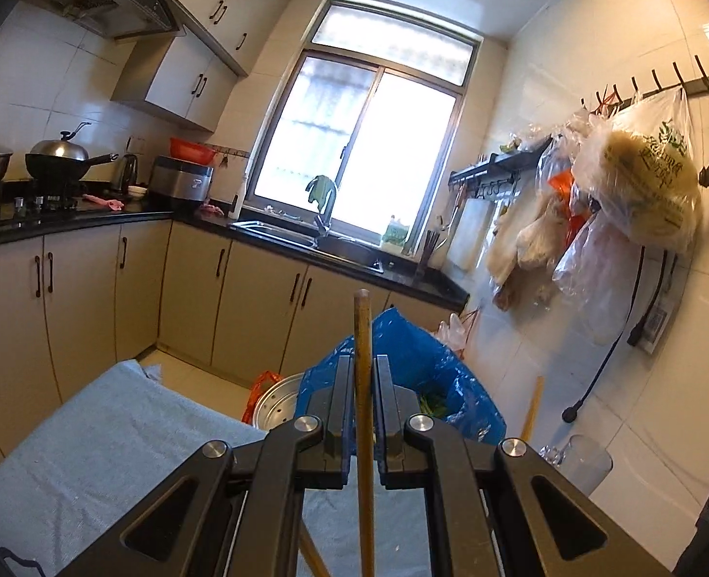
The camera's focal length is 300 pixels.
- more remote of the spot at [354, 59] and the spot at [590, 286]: spot at [354, 59]
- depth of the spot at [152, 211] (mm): 1062
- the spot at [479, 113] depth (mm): 1559
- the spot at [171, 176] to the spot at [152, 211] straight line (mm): 201
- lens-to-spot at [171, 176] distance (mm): 1135
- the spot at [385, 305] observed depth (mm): 1286
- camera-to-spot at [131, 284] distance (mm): 1048
